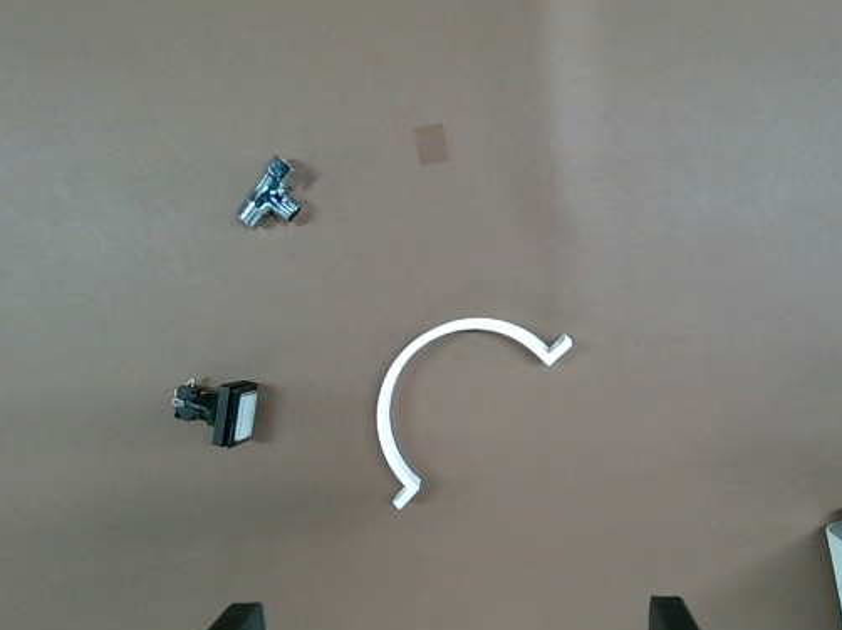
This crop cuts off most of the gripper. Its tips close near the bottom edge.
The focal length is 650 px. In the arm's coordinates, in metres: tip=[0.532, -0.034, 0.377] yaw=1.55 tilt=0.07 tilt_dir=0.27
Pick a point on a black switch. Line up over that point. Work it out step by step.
Black switch: pixel (227, 413)
Spot straight below the gripper: (480, 372)
Offset right in the picture: about -0.199 m
Offset up in the picture: about -0.022 m
Picture right, in the arm's axes = (cos(yaw), sin(yaw)) = (cos(1.55), sin(1.55)) = (0.021, 1.000)
Picture up, in the arm's axes = (-sin(yaw), cos(yaw)) = (-1.000, 0.021)
Move = offset right * picture right + offset up * picture up = -0.199 * (0.021, 1.000) + (-0.022) * (-1.000, 0.021) = (0.018, -0.199) m
Target = tip + move = (0.532, -0.034) + (0.018, -0.199) = (0.550, -0.233) m
Distance to move = sqrt(0.018^2 + (-0.199)^2) = 0.200 m
Lined up before moving (within 0.02 m)? 0.200 >= 0.02, so no
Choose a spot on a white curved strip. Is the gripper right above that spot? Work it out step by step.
White curved strip: pixel (388, 401)
Spot straight below the gripper: (480, 372)
Offset right in the picture: about -0.077 m
Offset up in the picture: about -0.021 m
Picture right, in the arm's axes = (cos(yaw), sin(yaw)) = (cos(1.55), sin(1.55)) = (0.021, 1.000)
Picture up, in the arm's axes = (-sin(yaw), cos(yaw)) = (-1.000, 0.021)
Move = offset right * picture right + offset up * picture up = -0.077 * (0.021, 1.000) + (-0.021) * (-1.000, 0.021) = (0.019, -0.077) m
Target = tip + move = (0.532, -0.034) + (0.019, -0.077) = (0.551, -0.111) m
Distance to move = sqrt(0.019^2 + (-0.077)^2) = 0.079 m
Lined up (within 0.02 m)? 0.079 >= 0.02, so no
